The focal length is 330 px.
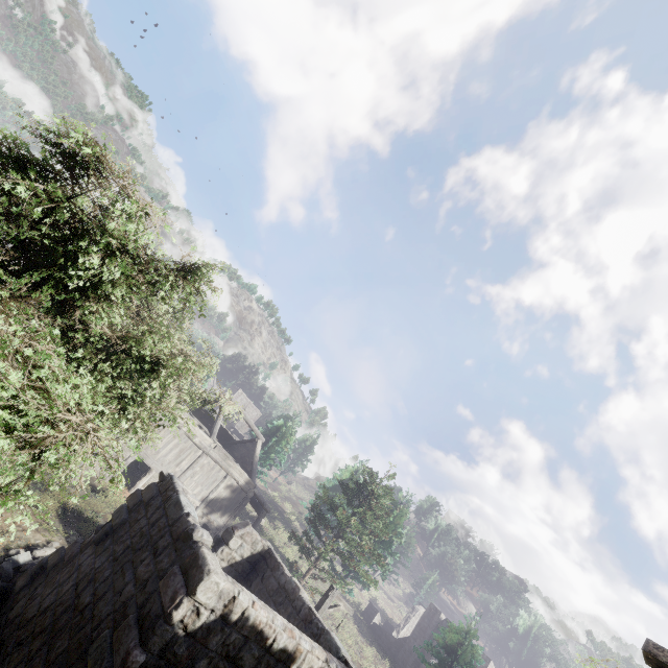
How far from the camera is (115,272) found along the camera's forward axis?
4773 mm

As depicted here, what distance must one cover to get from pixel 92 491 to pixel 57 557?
9964 mm

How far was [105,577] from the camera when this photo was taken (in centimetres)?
666

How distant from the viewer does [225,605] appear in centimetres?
564

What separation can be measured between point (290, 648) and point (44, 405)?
6.76 meters

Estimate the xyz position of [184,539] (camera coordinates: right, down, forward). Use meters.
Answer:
(-2.83, 3.88, 6.31)

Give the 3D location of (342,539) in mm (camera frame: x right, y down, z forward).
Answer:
(589, 13605, 22156)

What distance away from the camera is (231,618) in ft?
18.7

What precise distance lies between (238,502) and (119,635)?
19310 millimetres

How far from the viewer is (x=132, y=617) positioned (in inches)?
214

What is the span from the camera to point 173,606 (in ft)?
17.2

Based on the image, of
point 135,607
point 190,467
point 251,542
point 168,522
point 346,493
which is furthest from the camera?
point 346,493

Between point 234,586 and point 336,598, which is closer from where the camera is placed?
point 234,586

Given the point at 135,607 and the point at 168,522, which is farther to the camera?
the point at 168,522

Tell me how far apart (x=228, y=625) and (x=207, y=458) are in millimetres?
17631

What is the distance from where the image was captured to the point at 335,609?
12656 mm

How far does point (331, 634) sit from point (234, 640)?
177 inches

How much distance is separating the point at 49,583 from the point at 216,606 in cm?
497

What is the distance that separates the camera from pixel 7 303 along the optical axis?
3.41 m

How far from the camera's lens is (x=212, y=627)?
5535mm

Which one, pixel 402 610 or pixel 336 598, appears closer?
pixel 336 598

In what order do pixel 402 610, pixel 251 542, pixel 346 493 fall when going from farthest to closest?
1. pixel 402 610
2. pixel 346 493
3. pixel 251 542

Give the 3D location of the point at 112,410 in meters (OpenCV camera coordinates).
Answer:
(-3.63, 1.26, 5.47)
